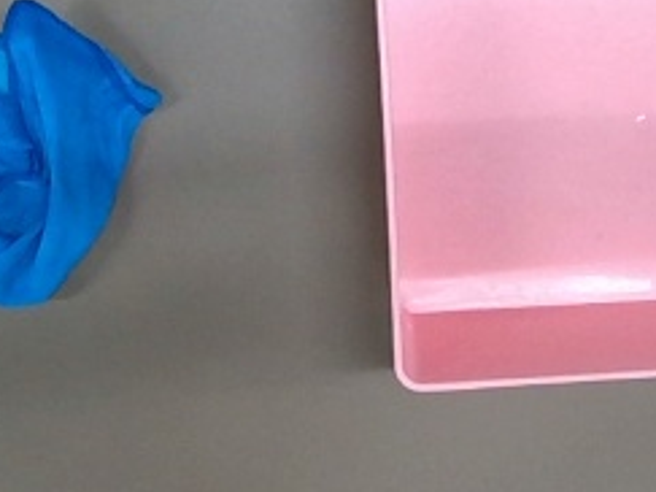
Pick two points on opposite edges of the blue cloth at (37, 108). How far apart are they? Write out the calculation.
True size ≈ 15.3 cm
Opposite edges: (11, 6), (77, 259)
Size in pixels = √((77 - 11)² + (259 - 6)²) = 261 px
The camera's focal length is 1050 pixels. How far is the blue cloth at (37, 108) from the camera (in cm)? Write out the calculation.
Depth = focal length · true size / size in pixels = 1050 · 15.3 / 261 = 61.6 cm
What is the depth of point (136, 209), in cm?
64.6
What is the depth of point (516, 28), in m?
0.61
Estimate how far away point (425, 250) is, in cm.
63.8
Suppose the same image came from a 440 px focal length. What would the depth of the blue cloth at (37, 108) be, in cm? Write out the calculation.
Depth = focal length · true size / size in pixels = 440 · 15.3 / 261 = 25.8 cm
